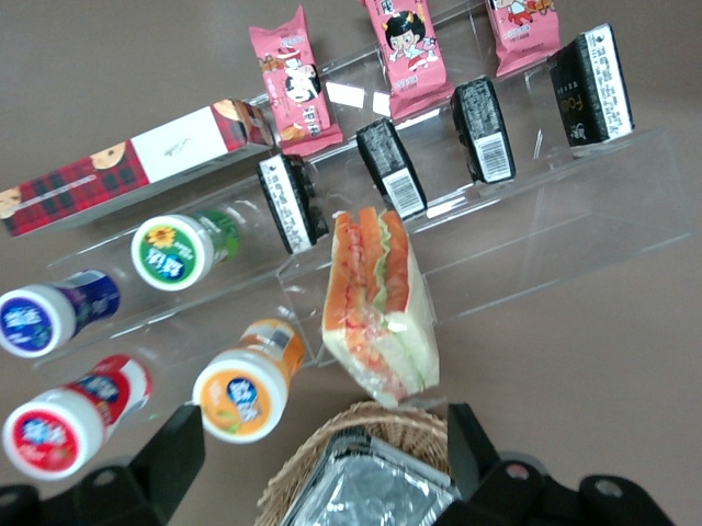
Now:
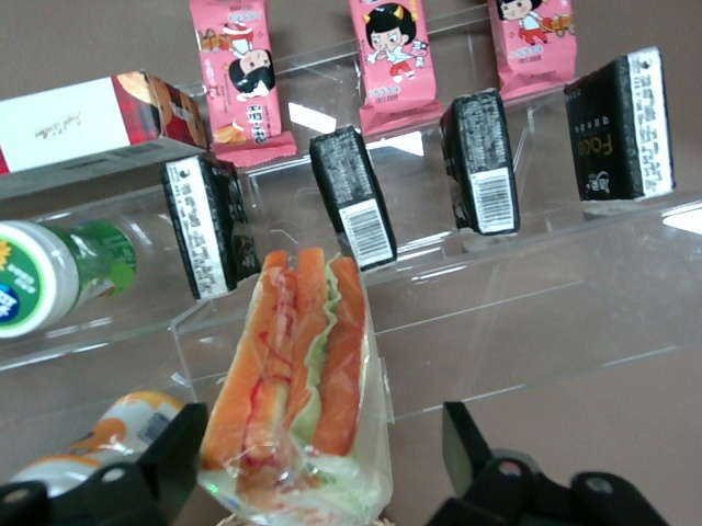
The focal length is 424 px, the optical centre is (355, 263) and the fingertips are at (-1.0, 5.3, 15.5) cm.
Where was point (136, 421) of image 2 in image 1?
[266, 334]
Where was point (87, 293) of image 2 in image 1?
[216, 258]
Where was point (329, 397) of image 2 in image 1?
[391, 289]
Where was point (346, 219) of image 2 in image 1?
[387, 185]
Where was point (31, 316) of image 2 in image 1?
[192, 274]
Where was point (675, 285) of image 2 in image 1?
[639, 203]
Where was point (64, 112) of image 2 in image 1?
[181, 136]
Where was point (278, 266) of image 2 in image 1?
[345, 222]
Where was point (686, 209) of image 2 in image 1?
[643, 144]
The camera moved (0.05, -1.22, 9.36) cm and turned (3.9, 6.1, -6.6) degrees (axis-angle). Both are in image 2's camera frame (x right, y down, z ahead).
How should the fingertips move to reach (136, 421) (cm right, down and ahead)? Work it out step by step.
In image 1: (266, 334)
Lens distortion: small
With the camera's turn undone = (266, 334) rotated by (-3.9, -6.1, 6.6) degrees = (206, 353)
Parallax in x = 206 - 136 = 70 px
Pixels from centre = 206 - 355 = -149 px
Depth = (focal length · move right - pixels from centre · move ahead) / parallax = (424 · 0.05 - (-149) · 9.36) / 70 = (21.2 - (-1394.64)) / 70 = 1415.84 / 70 = 20.2 cm
Right of the camera ≈ -10.6 cm
Down from the camera ≈ 7.6 cm
Offset = (right, down, depth) - fingertips = (-10.6, 7.6, 20.2) - (-1.0, 5.3, 15.5) = (-9.6, 2.3, 4.7) cm
If I closed now, would that point be between the fingertips? no
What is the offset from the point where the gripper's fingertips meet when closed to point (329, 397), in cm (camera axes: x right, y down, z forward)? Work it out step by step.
In image 1: (391, 289)
Lens distortion: small
With the camera's turn undone = (391, 289) rotated by (-3.9, -6.1, 6.6) degrees = (341, 319)
Parallax in y = 319 - 397 = -78 px
Pixels from centre = 319 - 263 = 56 px
Depth = (focal length · move down - pixels from centre · move ahead) / parallax = (424 · (-1.22) - 56 · 9.36) / (-78) = (-517.28 - 524.16) / (-78) = -1041.44 / (-78) = 13.4 cm
Right of the camera = (x - centre x) · depth / focal length = (329 - 355) · 13.4 / 424 = -0.8 cm
Down from the camera = (y - centre y) · depth / focal length = (397 - 263) · 13.4 / 424 = 4.2 cm
Offset = (right, down, depth) - fingertips = (-0.8, 4.2, 13.4) - (-1.0, 5.3, 15.5) = (0.2, -1.1, -2.1) cm
If I closed now, would that point be between the fingertips? maybe
